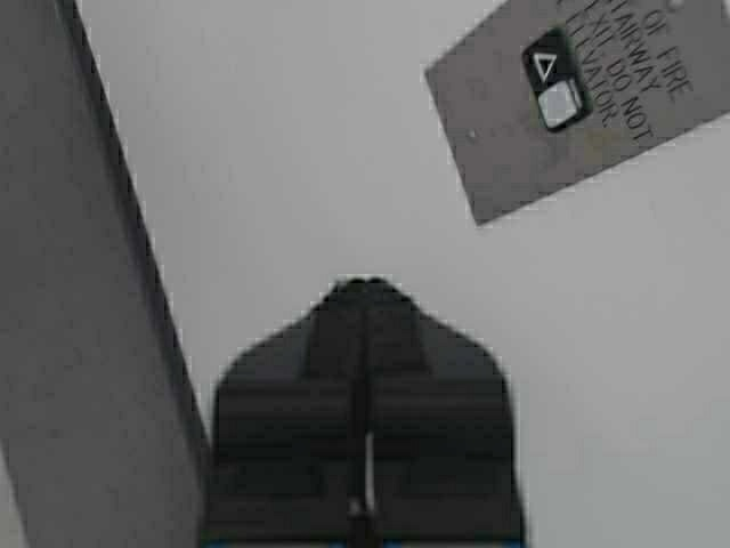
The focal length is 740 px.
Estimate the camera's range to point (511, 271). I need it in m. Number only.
0.463
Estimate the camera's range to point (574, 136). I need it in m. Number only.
0.409
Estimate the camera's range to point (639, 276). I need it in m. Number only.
0.386
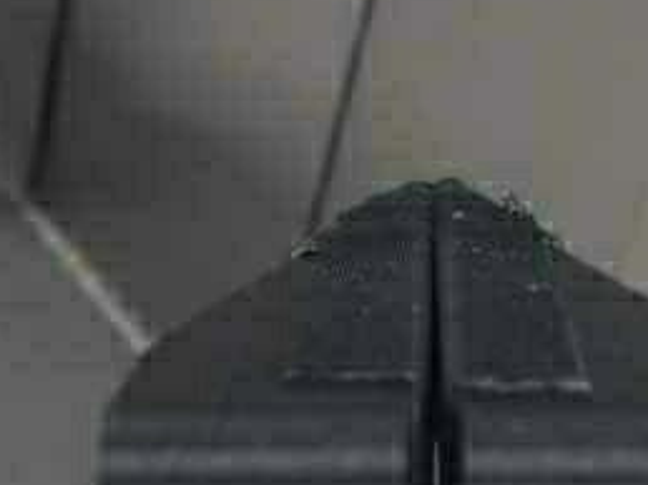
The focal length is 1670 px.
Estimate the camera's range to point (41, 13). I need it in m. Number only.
2.039
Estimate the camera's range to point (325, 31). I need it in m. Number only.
1.657
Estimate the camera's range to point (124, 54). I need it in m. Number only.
1.962
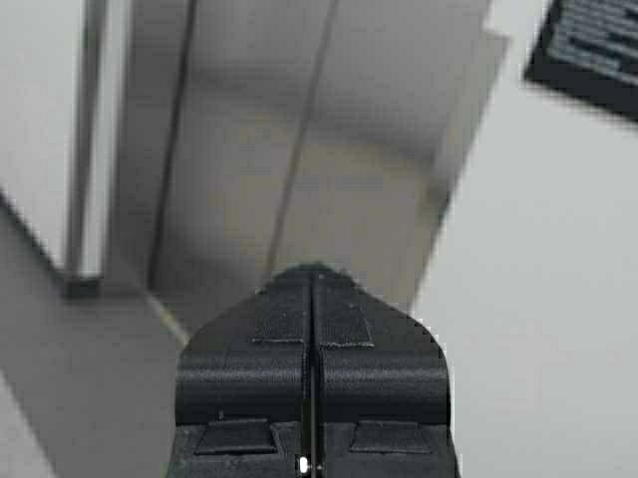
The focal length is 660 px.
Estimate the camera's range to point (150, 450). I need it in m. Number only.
1.608
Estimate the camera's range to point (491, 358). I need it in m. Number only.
0.901
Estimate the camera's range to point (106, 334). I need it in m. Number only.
1.950
